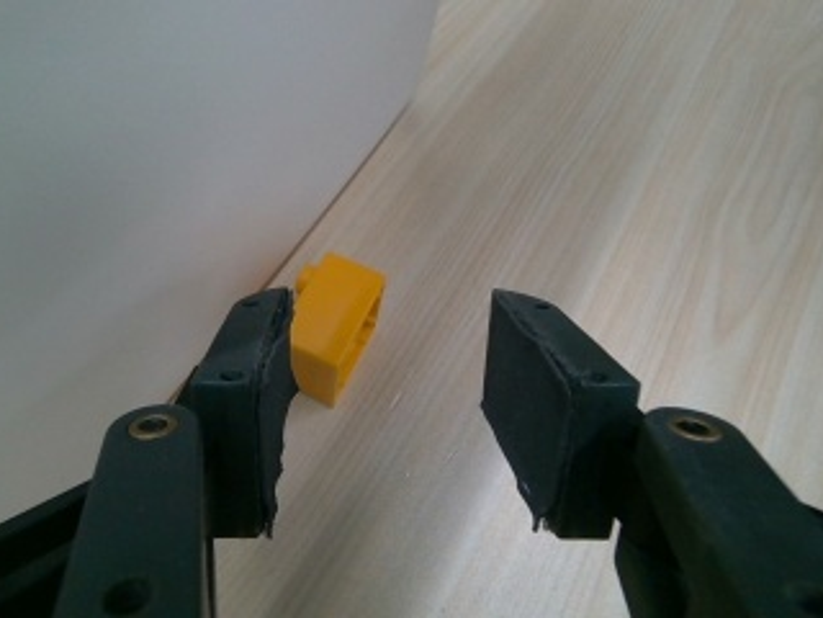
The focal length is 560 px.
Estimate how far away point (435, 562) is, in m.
0.151
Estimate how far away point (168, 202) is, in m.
0.105
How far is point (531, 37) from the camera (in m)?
0.262
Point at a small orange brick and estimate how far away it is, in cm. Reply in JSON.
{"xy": [340, 330], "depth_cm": 14.8}
